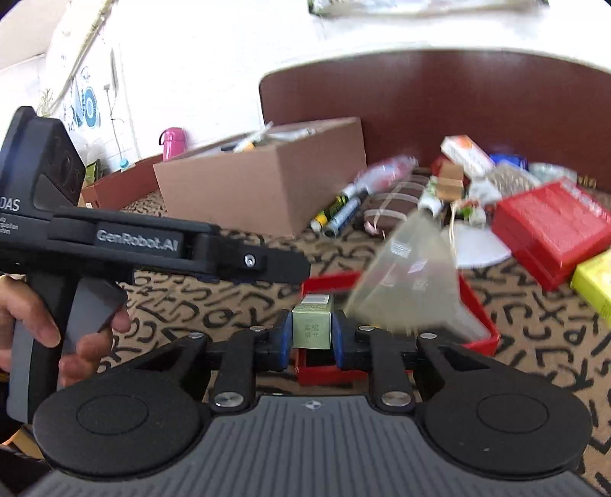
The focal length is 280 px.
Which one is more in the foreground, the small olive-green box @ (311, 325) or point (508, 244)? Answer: the small olive-green box @ (311, 325)
